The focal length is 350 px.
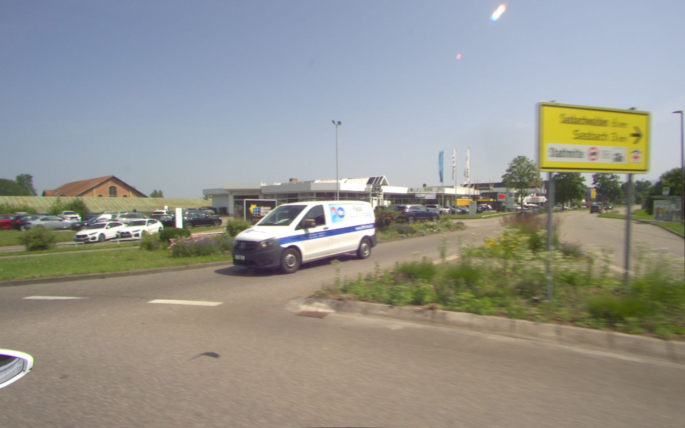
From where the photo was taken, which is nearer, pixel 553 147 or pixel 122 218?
pixel 553 147

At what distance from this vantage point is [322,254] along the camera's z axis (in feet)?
33.0

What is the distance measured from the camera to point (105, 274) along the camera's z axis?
9267 mm

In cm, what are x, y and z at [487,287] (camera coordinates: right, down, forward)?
(272, 121, 661)

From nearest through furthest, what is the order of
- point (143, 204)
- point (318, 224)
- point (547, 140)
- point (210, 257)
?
point (547, 140) → point (318, 224) → point (210, 257) → point (143, 204)

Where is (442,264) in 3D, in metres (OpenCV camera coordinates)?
(2.53, 1.08, 8.91)

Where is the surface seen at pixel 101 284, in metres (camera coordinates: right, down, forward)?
(-5.64, 1.45, 8.18)

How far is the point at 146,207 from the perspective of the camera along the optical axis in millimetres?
74528

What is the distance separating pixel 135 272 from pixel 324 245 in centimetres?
523

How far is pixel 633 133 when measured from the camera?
582cm

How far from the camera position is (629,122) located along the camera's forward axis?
5.78 metres

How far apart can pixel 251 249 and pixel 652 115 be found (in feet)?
28.4

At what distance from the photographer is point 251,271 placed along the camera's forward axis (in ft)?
31.5

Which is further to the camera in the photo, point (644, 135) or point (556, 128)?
point (644, 135)

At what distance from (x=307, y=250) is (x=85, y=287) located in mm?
5158

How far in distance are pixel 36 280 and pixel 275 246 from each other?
5.92 meters

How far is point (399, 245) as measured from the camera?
15.6 m

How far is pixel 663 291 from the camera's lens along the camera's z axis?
16.4 feet

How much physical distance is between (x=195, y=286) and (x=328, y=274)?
3132 millimetres

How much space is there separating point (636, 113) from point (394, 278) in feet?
16.7

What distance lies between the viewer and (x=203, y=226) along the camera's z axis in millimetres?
33311

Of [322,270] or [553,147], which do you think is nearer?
[553,147]

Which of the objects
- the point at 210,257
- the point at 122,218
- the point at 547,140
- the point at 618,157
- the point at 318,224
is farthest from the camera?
the point at 122,218
